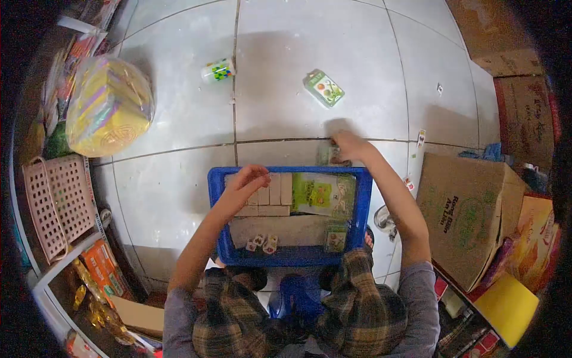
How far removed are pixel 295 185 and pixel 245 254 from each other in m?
0.236

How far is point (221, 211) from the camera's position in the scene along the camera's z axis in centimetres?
28.9

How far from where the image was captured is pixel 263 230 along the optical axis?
474mm

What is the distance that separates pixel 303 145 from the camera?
0.461 m

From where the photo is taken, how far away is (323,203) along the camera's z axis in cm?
44.3

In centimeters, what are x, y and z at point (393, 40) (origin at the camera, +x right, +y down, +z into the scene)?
(34.1, -46.3, 38.4)

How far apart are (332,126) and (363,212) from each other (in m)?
0.223

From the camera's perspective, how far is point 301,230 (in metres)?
0.483

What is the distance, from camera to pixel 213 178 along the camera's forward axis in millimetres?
382

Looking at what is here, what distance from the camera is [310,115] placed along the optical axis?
43.5 centimetres

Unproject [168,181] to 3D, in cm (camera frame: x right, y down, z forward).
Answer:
(-35.5, -0.1, 45.6)

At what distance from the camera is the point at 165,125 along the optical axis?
41.7 centimetres

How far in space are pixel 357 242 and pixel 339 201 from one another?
0.392 feet

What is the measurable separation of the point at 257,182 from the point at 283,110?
21.8 cm

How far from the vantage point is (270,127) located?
43.9cm

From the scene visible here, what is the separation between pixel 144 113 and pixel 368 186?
0.636m

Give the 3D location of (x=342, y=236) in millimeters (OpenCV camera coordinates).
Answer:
(141, 145, 453)
